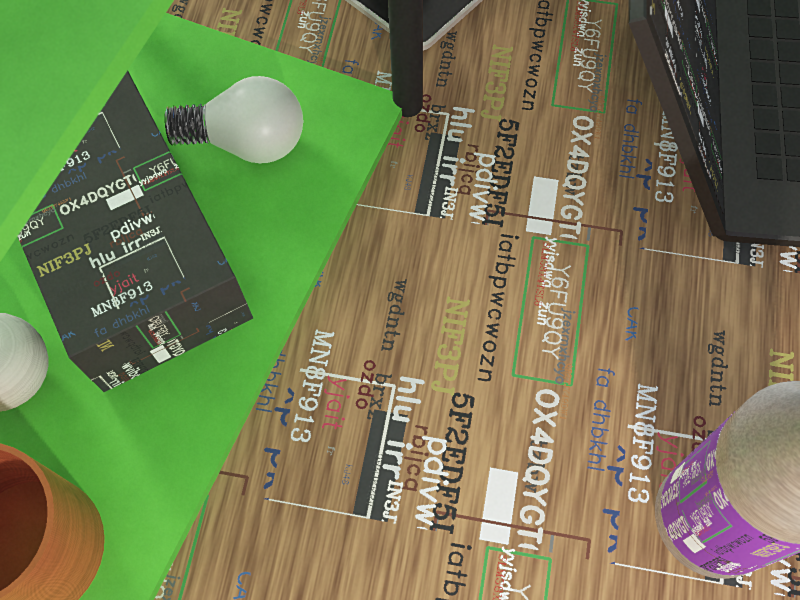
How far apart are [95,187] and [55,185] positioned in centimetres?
2.4

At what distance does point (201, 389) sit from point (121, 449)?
0.057 m

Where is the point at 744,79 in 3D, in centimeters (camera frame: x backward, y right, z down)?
(-63.3, 23.3, -14.9)

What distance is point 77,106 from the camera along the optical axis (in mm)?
279

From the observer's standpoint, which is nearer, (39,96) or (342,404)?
(39,96)

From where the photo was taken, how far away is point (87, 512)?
50.3 cm

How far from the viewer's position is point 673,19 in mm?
481

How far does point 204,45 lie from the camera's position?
0.657 m

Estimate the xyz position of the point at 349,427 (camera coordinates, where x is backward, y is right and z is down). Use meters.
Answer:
(-0.554, -0.030, 0.076)

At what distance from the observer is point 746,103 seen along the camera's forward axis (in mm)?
625

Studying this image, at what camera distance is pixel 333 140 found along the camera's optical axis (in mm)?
623

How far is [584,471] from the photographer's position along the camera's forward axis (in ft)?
1.773

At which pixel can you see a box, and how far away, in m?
(128, 251), 0.524 m

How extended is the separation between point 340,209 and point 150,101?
0.517ft

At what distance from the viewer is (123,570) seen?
51.5cm

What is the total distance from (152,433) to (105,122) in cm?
18.7

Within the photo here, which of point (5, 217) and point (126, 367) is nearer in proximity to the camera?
point (5, 217)

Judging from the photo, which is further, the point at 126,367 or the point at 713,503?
the point at 126,367
